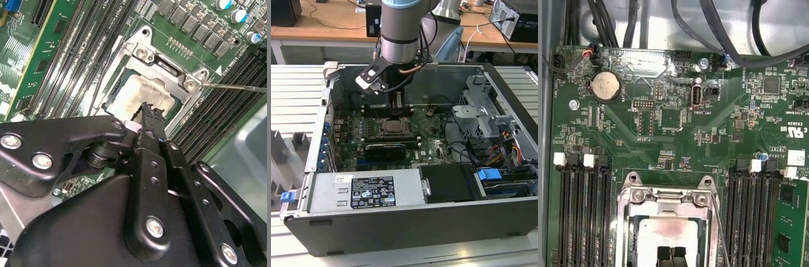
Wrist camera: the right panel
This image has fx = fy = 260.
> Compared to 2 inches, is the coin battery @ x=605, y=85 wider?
no
